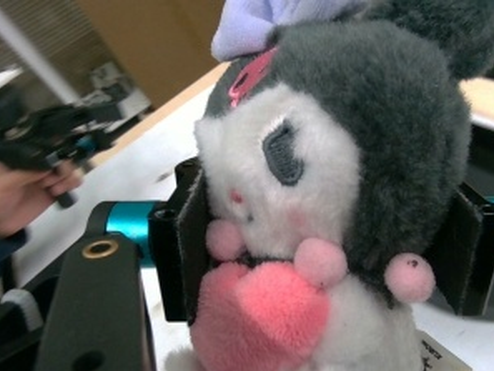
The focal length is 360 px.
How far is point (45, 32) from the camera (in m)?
2.06
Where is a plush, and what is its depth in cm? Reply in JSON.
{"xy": [331, 132], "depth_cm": 7.7}
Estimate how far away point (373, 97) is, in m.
0.07
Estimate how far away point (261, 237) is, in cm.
8.6
